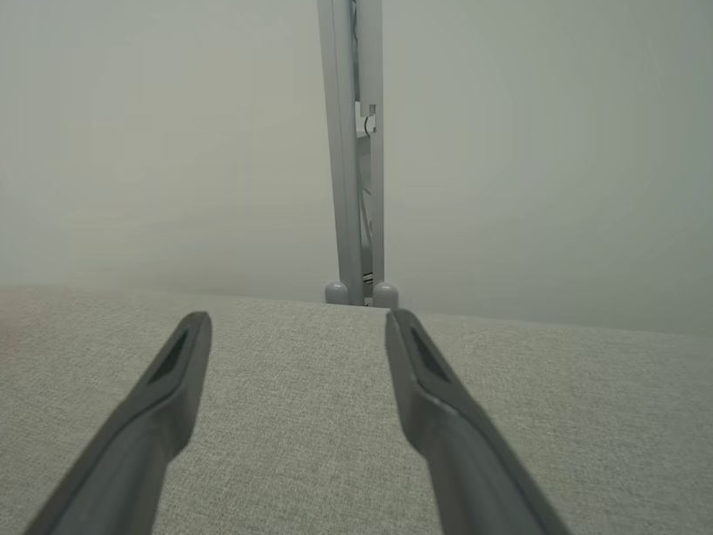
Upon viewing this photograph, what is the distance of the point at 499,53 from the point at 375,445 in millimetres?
470

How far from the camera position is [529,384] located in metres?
0.294

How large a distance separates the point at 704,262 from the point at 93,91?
0.889 metres

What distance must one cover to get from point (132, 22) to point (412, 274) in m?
0.552

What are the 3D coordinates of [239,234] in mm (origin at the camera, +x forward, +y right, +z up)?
(713, -198, 56)

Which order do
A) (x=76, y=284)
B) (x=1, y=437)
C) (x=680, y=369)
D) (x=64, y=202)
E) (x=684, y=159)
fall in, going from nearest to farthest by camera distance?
(x=1, y=437)
(x=680, y=369)
(x=684, y=159)
(x=64, y=202)
(x=76, y=284)

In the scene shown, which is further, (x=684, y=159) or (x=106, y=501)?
(x=684, y=159)

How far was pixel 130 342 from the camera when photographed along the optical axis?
0.344 m

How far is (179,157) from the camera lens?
2.205 ft

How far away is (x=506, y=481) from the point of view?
0.066 m

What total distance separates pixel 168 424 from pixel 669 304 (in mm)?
687

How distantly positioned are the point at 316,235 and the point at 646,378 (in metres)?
0.473

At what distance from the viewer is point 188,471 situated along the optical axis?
8.73 inches

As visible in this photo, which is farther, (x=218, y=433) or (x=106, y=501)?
(x=218, y=433)

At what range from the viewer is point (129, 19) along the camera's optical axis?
0.590 meters

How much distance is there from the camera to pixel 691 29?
0.479 metres

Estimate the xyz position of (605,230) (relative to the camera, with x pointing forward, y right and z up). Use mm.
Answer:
(586, 306, 45)

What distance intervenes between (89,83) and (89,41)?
6.2 cm

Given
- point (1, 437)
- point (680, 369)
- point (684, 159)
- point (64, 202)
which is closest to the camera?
point (1, 437)

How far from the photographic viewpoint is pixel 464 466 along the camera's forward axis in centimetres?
7.0

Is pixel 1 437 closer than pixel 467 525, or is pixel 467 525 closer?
pixel 467 525

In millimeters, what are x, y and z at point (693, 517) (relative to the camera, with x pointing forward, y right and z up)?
(206, 151, -113)

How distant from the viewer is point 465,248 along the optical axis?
25.33 inches
